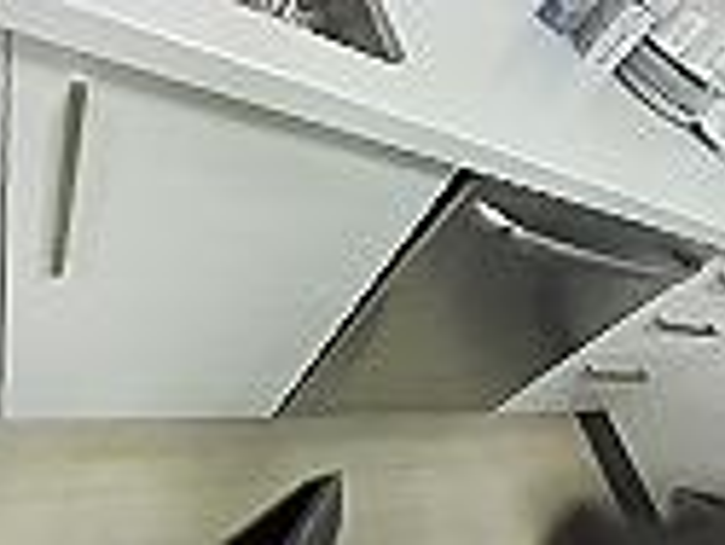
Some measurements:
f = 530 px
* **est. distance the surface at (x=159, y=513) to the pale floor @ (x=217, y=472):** 13.1 centimetres
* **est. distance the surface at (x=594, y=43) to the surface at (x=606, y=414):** 115.2 centimetres
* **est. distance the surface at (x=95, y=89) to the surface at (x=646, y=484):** 169.5 centimetres
